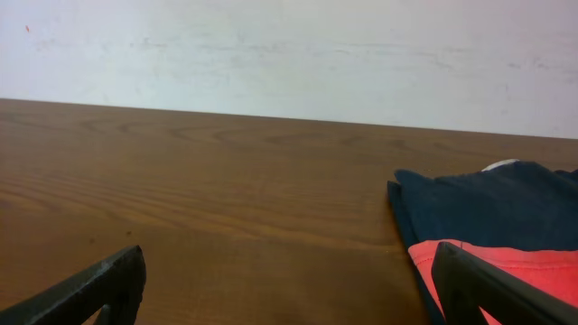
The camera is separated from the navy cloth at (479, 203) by 12.7 inches.
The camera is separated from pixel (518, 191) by 13.3 inches.
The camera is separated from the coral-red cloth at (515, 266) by 10.4 inches.
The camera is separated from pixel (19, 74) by 27.4 inches.
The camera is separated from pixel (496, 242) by 11.2 inches.
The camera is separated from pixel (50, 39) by 25.0 inches.
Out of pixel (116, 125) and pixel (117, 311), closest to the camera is pixel (117, 311).
